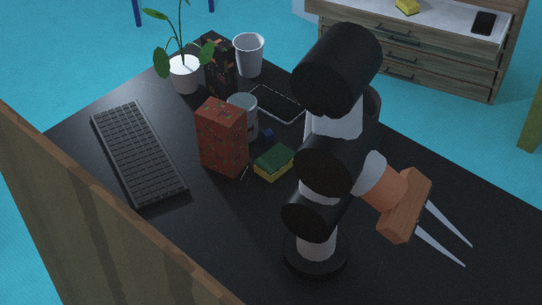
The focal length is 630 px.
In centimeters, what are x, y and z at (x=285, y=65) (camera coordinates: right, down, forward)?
(6.4, -40.1, 291.4)

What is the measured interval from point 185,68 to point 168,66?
274 millimetres

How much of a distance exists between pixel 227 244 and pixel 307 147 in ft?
1.496

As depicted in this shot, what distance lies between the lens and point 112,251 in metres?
1.220

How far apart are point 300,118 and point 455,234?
0.624 metres

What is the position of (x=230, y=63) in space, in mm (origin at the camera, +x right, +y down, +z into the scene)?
(-101, -222, 1575)

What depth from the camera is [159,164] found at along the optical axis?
1486mm

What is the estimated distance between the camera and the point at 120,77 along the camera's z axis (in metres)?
2.873

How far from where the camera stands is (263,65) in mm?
1772

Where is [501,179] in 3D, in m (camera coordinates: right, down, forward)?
(0.861, 0.102, 2.406)

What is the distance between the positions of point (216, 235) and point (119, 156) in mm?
333

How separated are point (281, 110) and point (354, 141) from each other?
2.197 ft

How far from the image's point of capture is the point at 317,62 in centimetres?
89.6

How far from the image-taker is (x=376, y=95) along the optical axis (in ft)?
5.054

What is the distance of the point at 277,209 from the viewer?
4.621 feet

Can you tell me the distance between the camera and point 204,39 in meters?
1.576

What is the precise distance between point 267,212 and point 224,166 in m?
0.152

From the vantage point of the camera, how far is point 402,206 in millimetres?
1028
